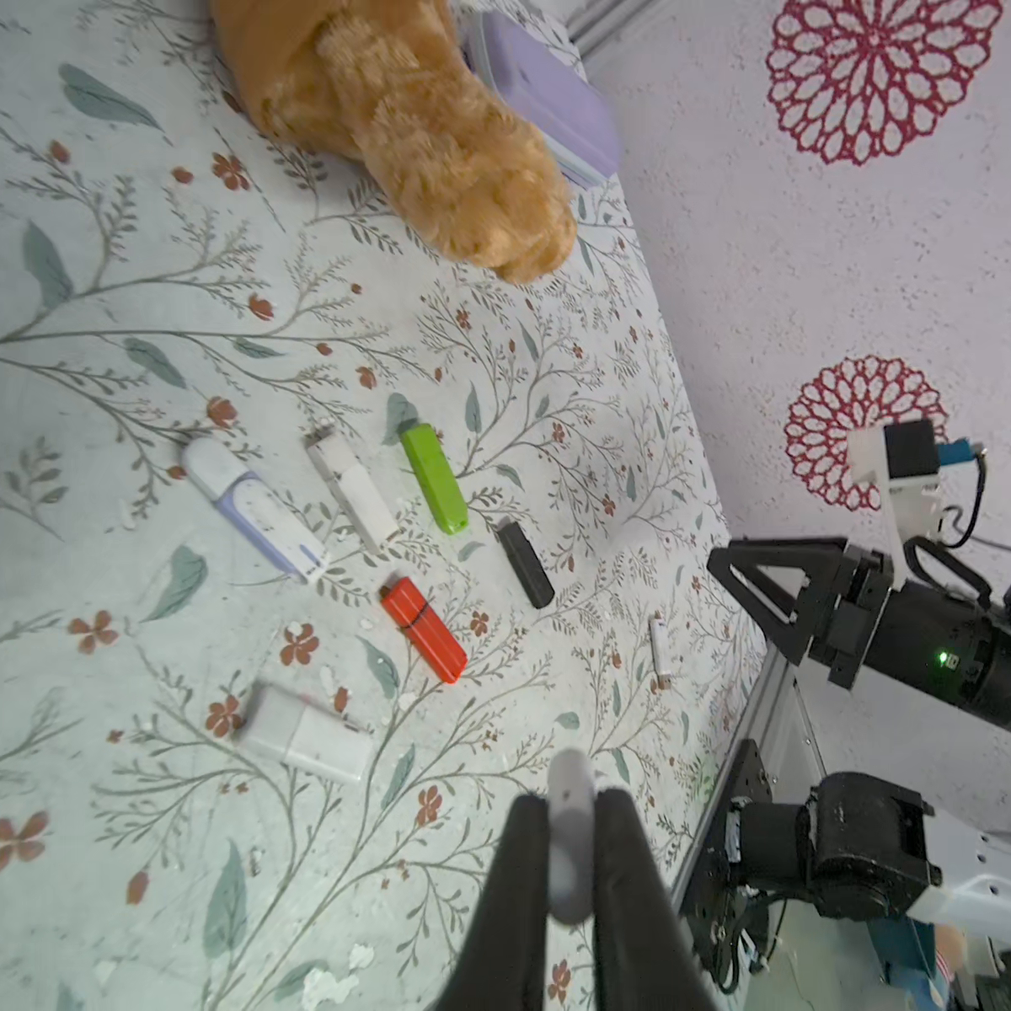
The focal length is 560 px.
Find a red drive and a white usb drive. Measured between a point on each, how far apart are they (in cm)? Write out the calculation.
Red drive: at (408, 605), depth ≈ 28.3 cm
White usb drive: at (334, 457), depth ≈ 26.9 cm
Gap across the image ≈ 7.4 cm
Depth gap = 28.3 - 26.9 = 1.4 cm
Distance = sqrt(gap across the image^2 + depth gap^2) = sqrt(7.4^2 + 1.4^2) = 7.5 cm
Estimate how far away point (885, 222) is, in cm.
62.0
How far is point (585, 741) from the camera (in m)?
0.382
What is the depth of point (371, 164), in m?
0.254
